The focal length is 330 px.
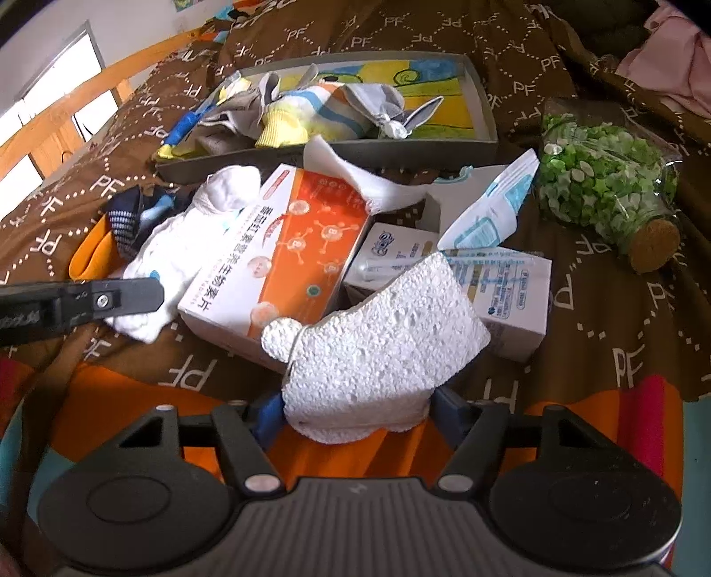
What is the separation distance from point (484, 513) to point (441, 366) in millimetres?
81

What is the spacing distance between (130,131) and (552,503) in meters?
0.509

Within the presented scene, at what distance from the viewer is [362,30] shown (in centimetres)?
39.3

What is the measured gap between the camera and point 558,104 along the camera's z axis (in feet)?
0.689

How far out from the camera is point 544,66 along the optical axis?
314mm

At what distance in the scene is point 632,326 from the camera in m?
0.144

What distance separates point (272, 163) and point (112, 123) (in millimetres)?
437

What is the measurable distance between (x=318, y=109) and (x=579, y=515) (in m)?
0.338

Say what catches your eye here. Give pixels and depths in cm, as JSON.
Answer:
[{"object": "orange medicine box", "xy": [285, 249], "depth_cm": 18.0}, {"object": "white sponge", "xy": [378, 337], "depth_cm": 12.5}]

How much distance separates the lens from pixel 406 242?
7.51 inches

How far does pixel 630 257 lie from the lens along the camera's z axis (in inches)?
6.31

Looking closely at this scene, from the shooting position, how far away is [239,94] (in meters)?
0.312

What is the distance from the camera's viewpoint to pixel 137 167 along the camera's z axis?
0.951 feet

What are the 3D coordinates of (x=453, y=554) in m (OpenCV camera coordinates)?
(0.014, 0.037, 0.038)

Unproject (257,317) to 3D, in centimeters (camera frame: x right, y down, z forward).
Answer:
(-5.1, 0.4, 15.9)

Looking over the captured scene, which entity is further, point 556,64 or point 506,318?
point 556,64

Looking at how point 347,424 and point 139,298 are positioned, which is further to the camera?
point 139,298
